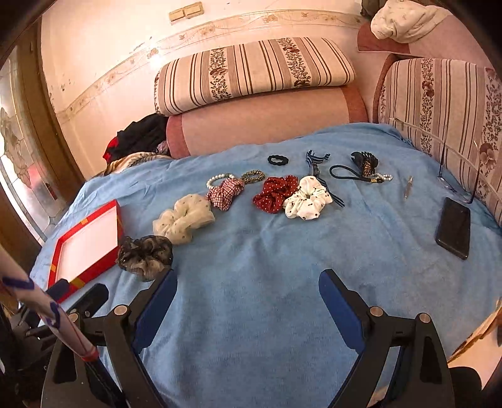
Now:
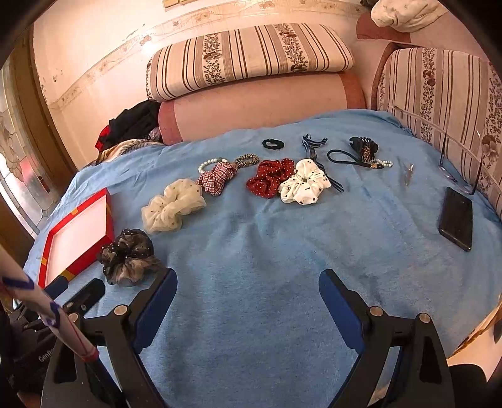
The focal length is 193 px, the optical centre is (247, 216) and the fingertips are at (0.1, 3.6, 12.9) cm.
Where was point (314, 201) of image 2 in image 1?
[316, 216]
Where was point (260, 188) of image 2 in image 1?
[265, 204]
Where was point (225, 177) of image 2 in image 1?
[233, 193]
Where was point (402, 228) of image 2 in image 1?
[400, 240]
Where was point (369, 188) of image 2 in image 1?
[369, 202]
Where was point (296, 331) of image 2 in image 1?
[298, 337]
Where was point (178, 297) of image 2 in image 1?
[189, 306]
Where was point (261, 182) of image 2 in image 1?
[266, 199]
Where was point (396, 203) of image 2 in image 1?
[394, 216]
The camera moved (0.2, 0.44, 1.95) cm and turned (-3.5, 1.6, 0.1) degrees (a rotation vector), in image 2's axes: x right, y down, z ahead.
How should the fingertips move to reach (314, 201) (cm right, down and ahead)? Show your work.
Same point in image 1: (316, 216)
Lens distortion: small
Corrected for the turn = (316, 216) rotated by (3.5, -1.6, -0.1) degrees = (310, 204)
Parallax in x = 310 - 314 = -4 px, too small to triangulate
Estimated depth ≈ 27.3 cm
Right of the camera ≈ 9.8 cm
Down from the camera ≈ -2.2 cm
Offset = (right, down, depth) - fingertips = (9.8, -2.2, 27.3) - (0.1, 3.6, 12.9) = (9.7, -5.8, 14.4) cm
Would closing now pinch that exact spot? no
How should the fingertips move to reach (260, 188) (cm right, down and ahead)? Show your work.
Same point in image 1: (265, 204)
Lens distortion: small
Corrected for the turn = (265, 204) rotated by (3.5, -1.6, -0.1) degrees = (260, 192)
Parallax in y = 192 - 188 = 4 px, too small to triangulate
Estimated depth ≈ 32.8 cm
Right of the camera = (x - centre x) * depth / focal length = (260 - 247) * 32.8 / 193 = 2.2 cm
Down from the camera = (y - centre y) * depth / focal length = (188 - 216) * 32.8 / 193 = -4.8 cm
Offset = (right, down, depth) - fingertips = (2.2, -4.8, 32.8) - (0.1, 3.6, 12.9) = (2.1, -8.4, 19.9) cm
Would closing now pinch that exact spot? no
